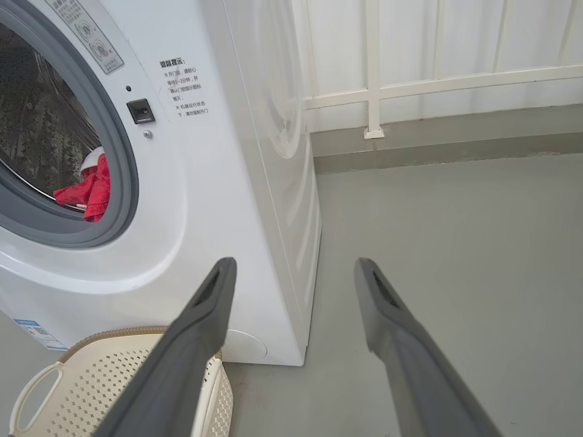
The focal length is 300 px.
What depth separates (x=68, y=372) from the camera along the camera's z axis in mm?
460

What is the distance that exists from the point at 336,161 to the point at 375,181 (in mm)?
164

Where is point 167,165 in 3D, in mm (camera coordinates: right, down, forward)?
(-133, -56, 314)

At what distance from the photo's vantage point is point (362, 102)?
1121 mm

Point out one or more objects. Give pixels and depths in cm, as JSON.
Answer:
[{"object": "white railing", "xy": [443, 82], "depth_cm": 102.2}]

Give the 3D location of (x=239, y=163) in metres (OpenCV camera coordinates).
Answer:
(-0.050, -0.052, 0.283)

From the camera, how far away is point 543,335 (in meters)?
0.49

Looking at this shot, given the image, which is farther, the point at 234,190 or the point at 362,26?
the point at 362,26

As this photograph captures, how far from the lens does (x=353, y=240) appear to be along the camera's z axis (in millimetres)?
770

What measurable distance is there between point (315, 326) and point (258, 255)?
300 millimetres

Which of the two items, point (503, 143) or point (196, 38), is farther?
point (503, 143)

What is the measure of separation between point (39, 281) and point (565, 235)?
101.8cm

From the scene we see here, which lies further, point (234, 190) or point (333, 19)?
point (333, 19)

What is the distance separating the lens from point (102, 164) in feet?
1.43

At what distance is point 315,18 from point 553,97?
0.87 m

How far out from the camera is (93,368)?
0.49 meters

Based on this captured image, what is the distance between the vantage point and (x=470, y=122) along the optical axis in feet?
3.46

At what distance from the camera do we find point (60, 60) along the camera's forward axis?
0.26m
